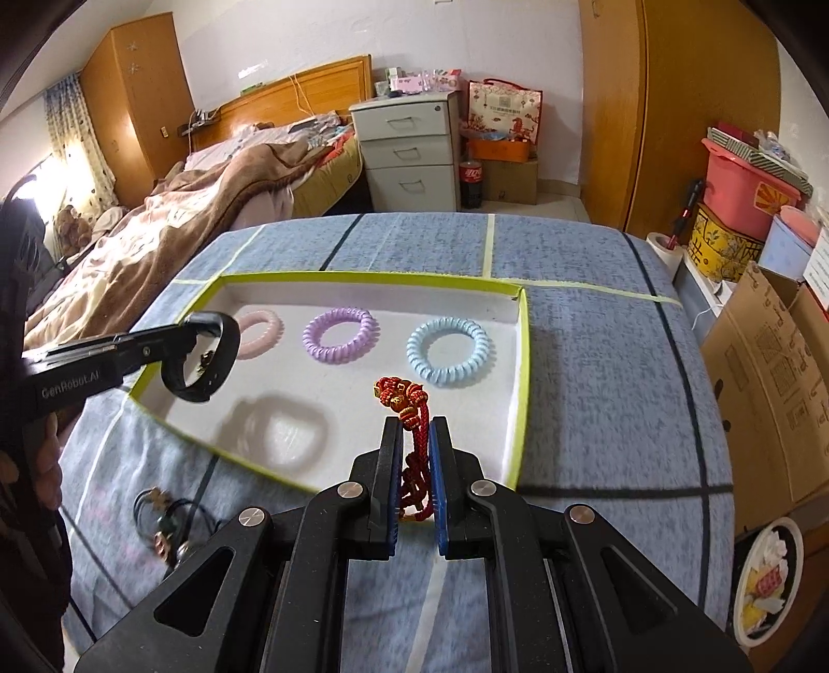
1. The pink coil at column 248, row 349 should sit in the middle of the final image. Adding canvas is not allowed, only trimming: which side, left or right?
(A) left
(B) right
B
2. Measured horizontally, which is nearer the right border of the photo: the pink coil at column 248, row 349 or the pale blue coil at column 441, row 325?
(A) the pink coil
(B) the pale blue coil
B
